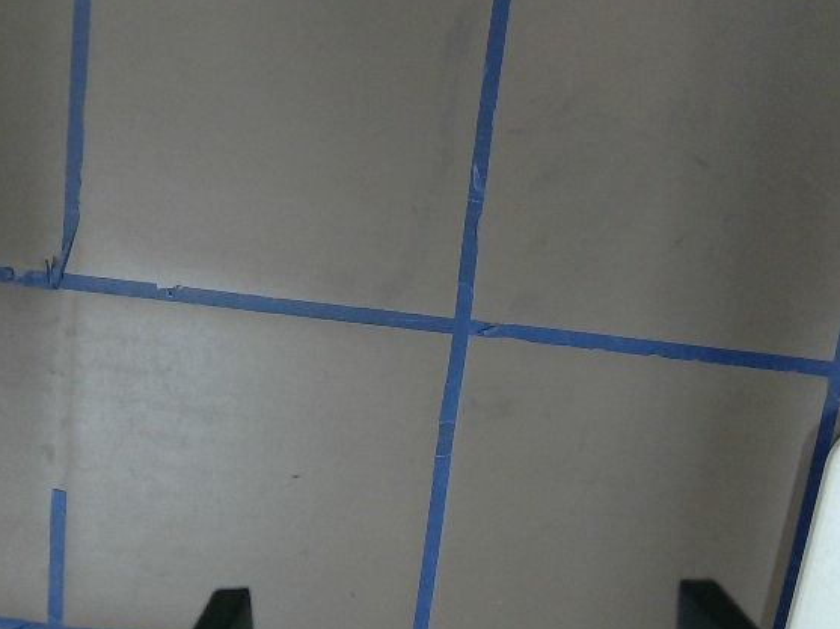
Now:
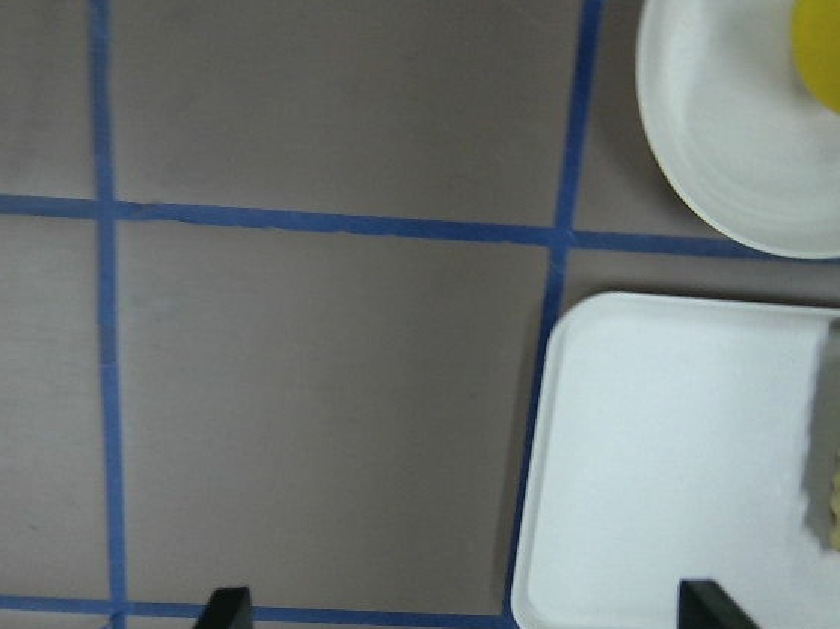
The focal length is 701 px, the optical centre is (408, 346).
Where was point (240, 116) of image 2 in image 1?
[584, 260]
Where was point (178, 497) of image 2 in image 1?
[482, 575]
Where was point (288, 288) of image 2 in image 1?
[604, 400]
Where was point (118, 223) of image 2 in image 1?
[470, 338]
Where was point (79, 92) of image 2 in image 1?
[457, 235]
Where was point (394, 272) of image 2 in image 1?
[695, 391]
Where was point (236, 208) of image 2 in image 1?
[569, 332]
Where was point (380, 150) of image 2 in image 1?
[695, 291]
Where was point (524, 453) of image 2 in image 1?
[791, 554]
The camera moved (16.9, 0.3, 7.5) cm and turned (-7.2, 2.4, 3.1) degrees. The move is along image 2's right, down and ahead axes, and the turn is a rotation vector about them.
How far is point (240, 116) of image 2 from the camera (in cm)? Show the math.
Same point in image 1: (584, 260)
Lens distortion: small
Corrected for the turn = (584, 260) rotated by (7.2, -2.4, -3.1) degrees = (550, 161)
Disparity in x = 550 - 240 = 310 px
Pixels from centre = 550 - 408 = 142 px
Depth = (focal length · move right - pixels from centre · move ahead) / disparity = (701 · 16.9 - 142 · 7.5) / 310 = (11846.9 - 1065) / 310 = 10781.9 / 310 = 34.8 cm
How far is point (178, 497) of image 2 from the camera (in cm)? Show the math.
Same point in image 1: (482, 575)
Lens distortion: small
Corrected for the turn = (482, 575) rotated by (7.2, -2.4, -3.1) degrees = (460, 477)
Disparity in x = 460 - 178 = 282 px
Pixels from centre = 460 - 408 = 52 px
Depth = (focal length · move right - pixels from centre · move ahead) / disparity = (701 · 16.9 - 52 · 7.5) / 282 = (11846.9 - 390) / 282 = 11456.9 / 282 = 40.6 cm
